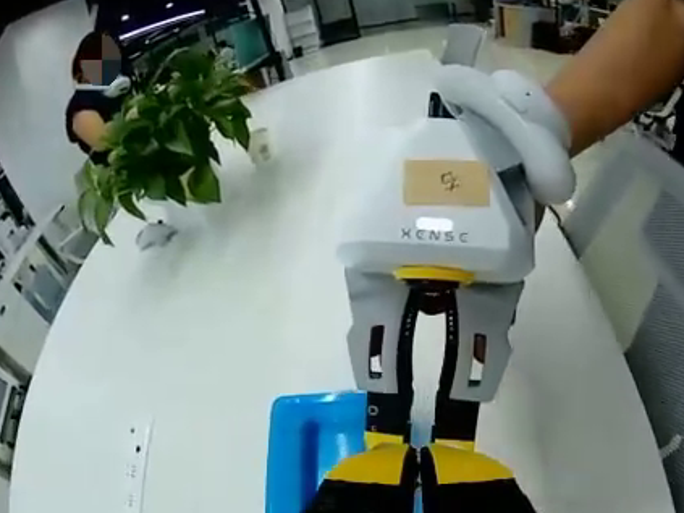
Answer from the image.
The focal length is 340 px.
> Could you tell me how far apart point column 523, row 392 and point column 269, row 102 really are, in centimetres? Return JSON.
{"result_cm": 136.7}
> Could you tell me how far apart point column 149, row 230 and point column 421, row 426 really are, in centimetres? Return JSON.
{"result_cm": 68.2}
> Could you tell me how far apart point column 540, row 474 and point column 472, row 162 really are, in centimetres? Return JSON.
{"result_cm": 26.5}
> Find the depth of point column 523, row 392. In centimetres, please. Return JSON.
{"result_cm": 26.1}
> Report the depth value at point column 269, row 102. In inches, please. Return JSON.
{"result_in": 51.0}
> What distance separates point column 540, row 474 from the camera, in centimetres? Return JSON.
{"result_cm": 20.3}
